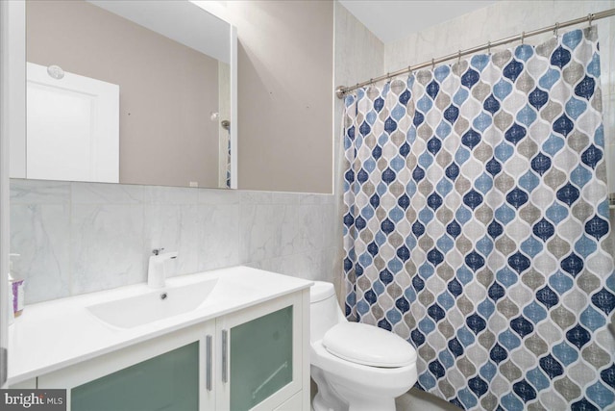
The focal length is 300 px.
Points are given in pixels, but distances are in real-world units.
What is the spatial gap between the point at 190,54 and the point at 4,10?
898 mm

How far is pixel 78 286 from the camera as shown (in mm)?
927

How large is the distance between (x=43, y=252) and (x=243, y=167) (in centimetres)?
79

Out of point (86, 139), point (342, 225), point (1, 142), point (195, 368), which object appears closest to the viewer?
point (1, 142)

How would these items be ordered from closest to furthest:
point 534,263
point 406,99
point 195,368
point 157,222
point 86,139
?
1. point 195,368
2. point 86,139
3. point 157,222
4. point 534,263
5. point 406,99

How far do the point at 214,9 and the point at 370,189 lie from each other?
123cm

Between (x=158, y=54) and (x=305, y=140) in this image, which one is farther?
(x=305, y=140)

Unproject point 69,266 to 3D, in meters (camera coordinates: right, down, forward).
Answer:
(-0.73, 0.18, 0.91)

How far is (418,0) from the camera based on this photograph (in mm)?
1972

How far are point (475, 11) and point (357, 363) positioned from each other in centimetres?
239

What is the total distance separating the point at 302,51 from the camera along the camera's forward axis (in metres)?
1.76

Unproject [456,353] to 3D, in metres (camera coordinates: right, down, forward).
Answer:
(0.79, 0.78, 1.57)

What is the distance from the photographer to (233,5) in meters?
1.36

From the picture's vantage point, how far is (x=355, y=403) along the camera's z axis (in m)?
1.38

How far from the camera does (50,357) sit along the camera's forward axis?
55 centimetres

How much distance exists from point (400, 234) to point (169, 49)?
1448mm

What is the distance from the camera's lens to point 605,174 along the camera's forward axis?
48.2 inches

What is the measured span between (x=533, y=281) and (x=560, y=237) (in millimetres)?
231

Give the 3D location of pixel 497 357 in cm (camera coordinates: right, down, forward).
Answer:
(93, 75, 147)

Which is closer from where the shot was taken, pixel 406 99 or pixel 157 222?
pixel 157 222

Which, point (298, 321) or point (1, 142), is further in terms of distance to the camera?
point (298, 321)

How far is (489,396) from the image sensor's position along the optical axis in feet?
4.88

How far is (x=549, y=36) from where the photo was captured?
5.92 feet
